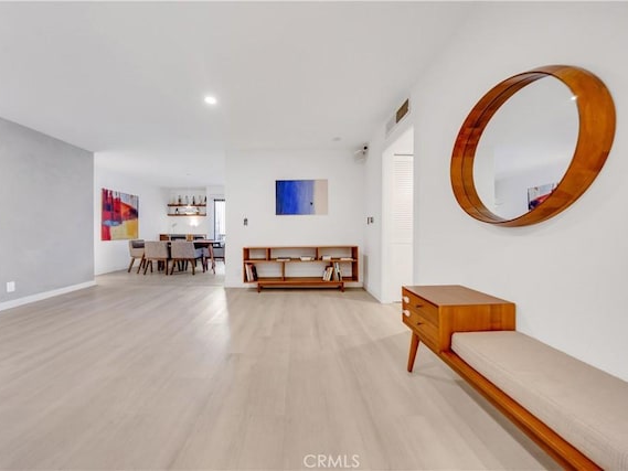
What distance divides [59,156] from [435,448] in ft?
19.3

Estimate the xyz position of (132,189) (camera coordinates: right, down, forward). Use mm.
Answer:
(-5180, -1327, 7193)

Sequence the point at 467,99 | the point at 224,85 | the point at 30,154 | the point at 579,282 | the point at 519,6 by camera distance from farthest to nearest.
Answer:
the point at 30,154
the point at 224,85
the point at 467,99
the point at 519,6
the point at 579,282

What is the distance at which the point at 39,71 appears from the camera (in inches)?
88.5

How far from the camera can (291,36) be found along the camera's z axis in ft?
6.35

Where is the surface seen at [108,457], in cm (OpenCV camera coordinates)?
(-93, 100, 113)

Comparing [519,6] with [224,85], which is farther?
[224,85]

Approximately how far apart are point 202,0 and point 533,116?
2026 millimetres

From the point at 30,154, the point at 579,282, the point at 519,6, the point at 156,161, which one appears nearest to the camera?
the point at 579,282

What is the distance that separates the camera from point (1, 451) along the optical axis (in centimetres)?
114

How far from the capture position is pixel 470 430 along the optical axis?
1368mm

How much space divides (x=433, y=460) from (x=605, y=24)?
6.28 ft

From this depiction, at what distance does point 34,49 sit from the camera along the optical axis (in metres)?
1.96

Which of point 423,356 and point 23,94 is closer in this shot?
point 423,356

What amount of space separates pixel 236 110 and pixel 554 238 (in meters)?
3.12

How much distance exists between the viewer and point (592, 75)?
3.59ft

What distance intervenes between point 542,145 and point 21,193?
5.61 metres

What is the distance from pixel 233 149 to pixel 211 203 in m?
4.82

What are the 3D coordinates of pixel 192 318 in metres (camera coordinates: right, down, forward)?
(-1.44, 0.97, 3.01)

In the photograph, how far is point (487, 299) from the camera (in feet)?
5.12

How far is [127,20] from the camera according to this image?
173 cm

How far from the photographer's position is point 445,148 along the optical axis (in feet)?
6.89

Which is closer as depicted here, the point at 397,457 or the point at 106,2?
the point at 397,457
